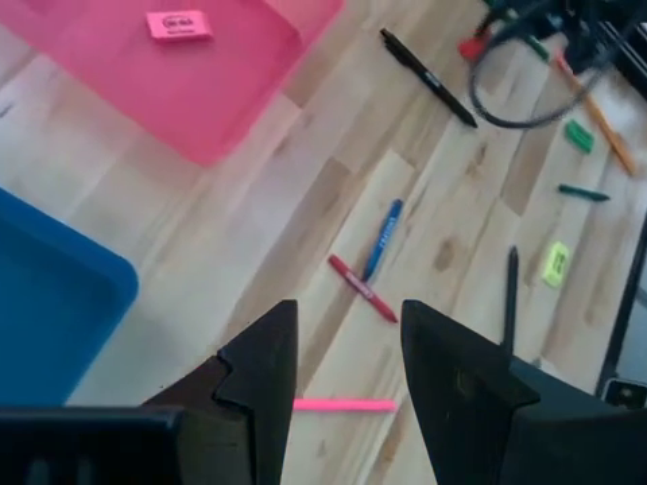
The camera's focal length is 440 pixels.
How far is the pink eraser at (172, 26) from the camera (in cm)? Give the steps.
Physical size ≈ 5.0 cm
Edge pixels: (147, 26), (209, 26)
Size in pixels = 209 - 147 = 62 px
Distance = focal length · physical size / size in pixels = 440 · 5.0 / 62 = 35.5 cm
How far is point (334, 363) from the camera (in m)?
0.375
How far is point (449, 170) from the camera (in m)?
0.456
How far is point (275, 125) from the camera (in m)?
0.384
